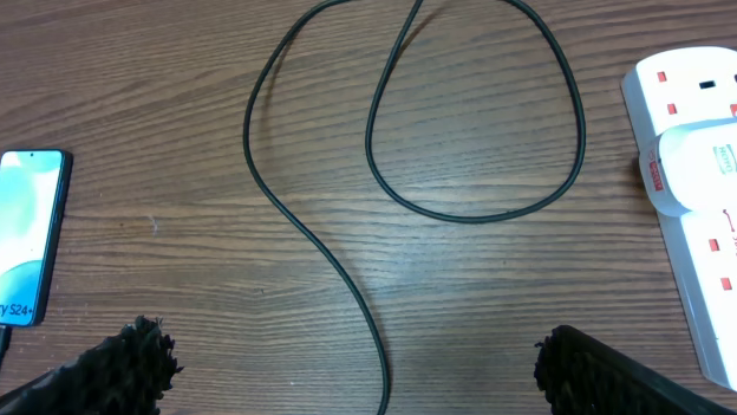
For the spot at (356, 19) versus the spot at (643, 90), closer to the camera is the spot at (643, 90).
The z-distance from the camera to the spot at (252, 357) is 289 millimeters.
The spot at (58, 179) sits 340 millimeters from the camera.
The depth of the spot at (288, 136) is 314 millimeters.
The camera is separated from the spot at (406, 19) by 305 millimeters.
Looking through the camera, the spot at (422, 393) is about 263 millimeters away.
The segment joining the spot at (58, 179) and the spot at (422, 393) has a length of 360 millimeters.
